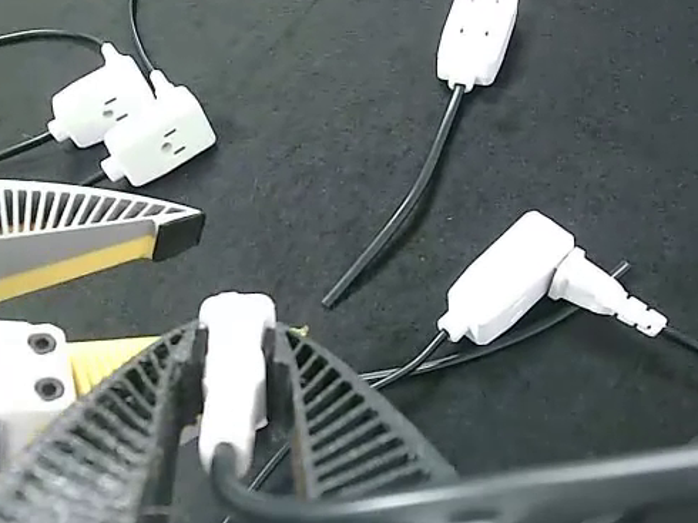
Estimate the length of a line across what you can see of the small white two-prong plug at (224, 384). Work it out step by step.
Actual size ≈ 1.1 cm
Edge pixels: (202, 384), (265, 384)
Size in pixels = 265 - 202 = 63 px
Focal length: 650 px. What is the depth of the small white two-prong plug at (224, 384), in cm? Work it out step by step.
Depth = focal length · actual size / size in pixels = 650 · 1.1 / 63 = 11.3 cm
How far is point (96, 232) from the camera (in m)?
0.172
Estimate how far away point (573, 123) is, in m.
0.276
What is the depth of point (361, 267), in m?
0.269
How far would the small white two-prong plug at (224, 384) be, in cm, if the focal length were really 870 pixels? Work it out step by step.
Depth = focal length · actual size / size in pixels = 870 · 1.1 / 63 = 15.2 cm
